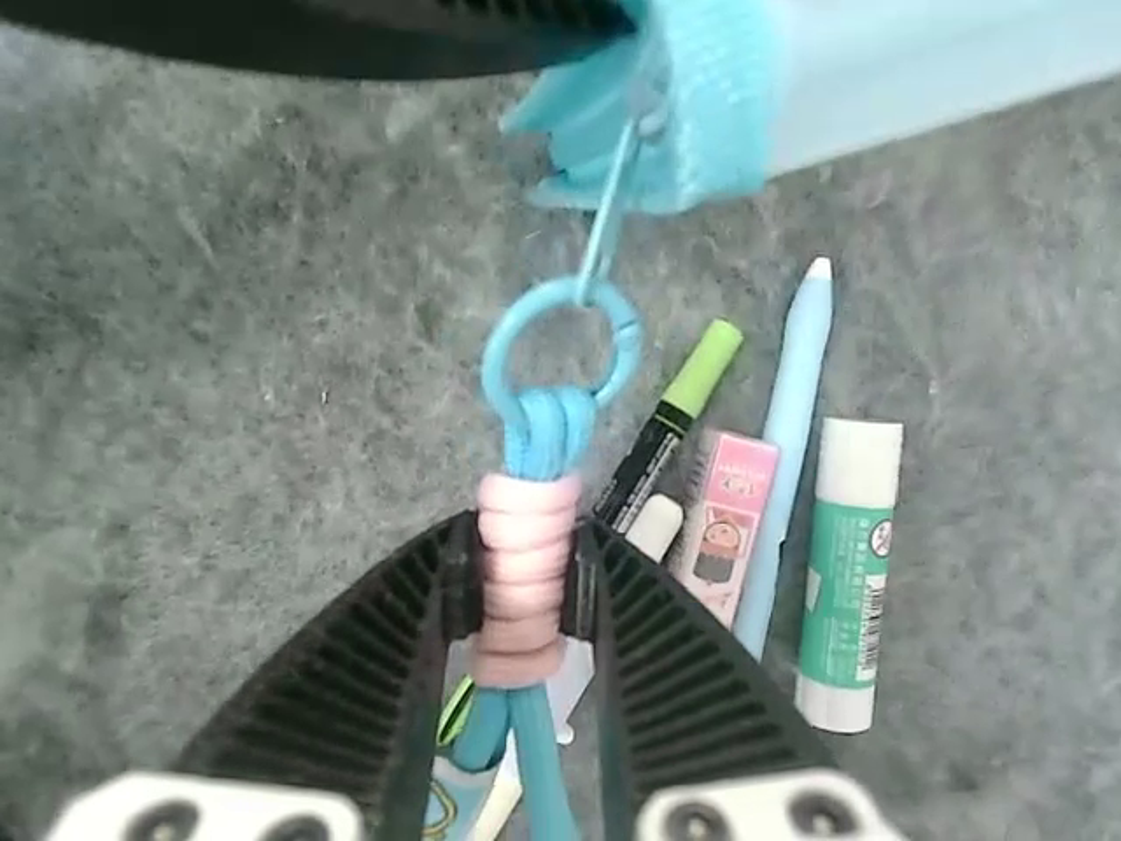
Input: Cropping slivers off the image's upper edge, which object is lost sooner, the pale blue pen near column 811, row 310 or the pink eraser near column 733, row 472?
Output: The pale blue pen
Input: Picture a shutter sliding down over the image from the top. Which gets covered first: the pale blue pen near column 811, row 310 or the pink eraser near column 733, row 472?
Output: The pale blue pen
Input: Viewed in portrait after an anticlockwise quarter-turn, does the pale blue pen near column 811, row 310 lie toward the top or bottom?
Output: Top
